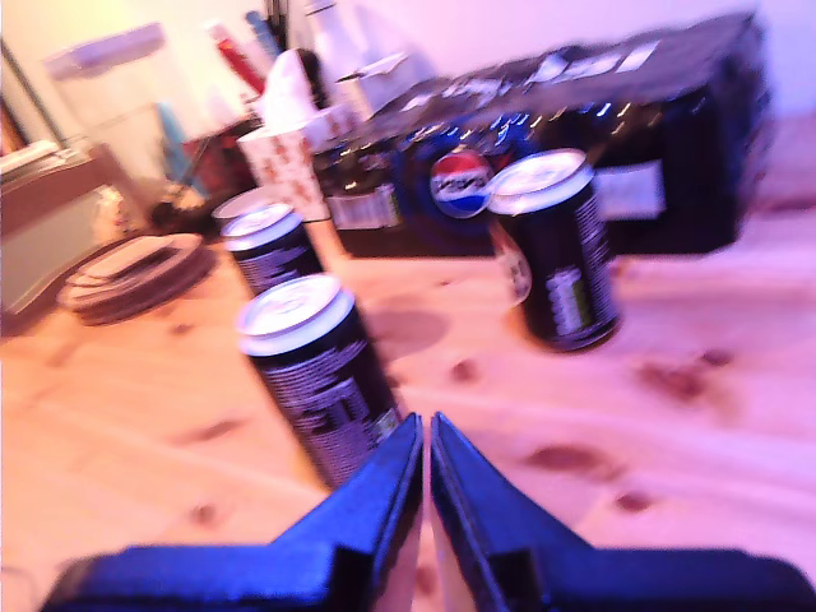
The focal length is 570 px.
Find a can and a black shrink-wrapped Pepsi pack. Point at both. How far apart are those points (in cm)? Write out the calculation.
Can: at (307, 344), depth ~ 27.5 cm
Black shrink-wrapped Pepsi pack: at (664, 109), depth ~ 38.6 cm
Offset in the image plane ~ 26.4 cm
Depth offset = 38.6 - 27.5 = 11.1 cm
Total distance = sqrt(offset in the image plane**2 + depth offset**2) = sqrt(26.4**2 + 11.1**2) = 28.6 cm
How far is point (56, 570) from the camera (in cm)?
36.2
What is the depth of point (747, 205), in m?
0.45
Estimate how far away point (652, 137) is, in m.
0.40
